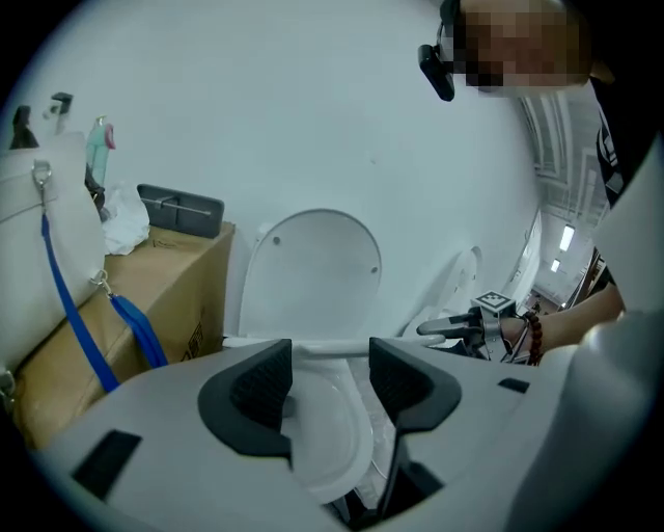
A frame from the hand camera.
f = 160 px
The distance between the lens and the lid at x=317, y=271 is 397 mm.
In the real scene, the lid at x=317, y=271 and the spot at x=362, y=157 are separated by 471 mm, point to point.
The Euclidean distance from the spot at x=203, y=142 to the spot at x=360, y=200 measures 613 mm.
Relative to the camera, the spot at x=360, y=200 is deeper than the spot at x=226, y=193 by 133 mm.
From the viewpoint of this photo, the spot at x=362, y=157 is 527 mm away.
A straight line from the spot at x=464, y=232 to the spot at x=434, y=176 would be 477 mm long.
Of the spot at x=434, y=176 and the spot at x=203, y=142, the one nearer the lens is the spot at x=203, y=142.
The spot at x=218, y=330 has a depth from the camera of 527 mm.
